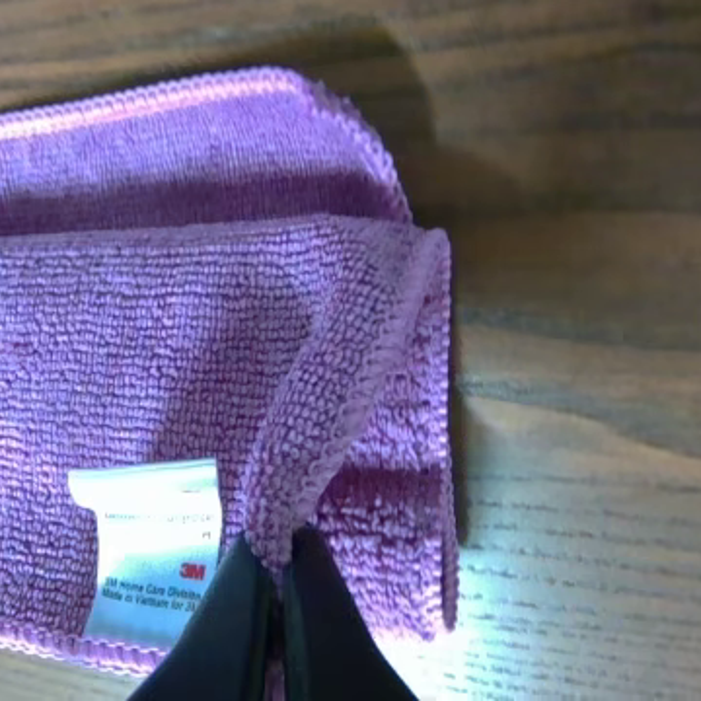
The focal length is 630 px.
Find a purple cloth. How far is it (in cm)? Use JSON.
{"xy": [135, 289], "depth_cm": 13.6}
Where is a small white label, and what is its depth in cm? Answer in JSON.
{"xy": [152, 503], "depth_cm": 13.6}
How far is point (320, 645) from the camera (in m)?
0.060
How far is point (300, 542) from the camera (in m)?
0.085
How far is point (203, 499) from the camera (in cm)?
13.1
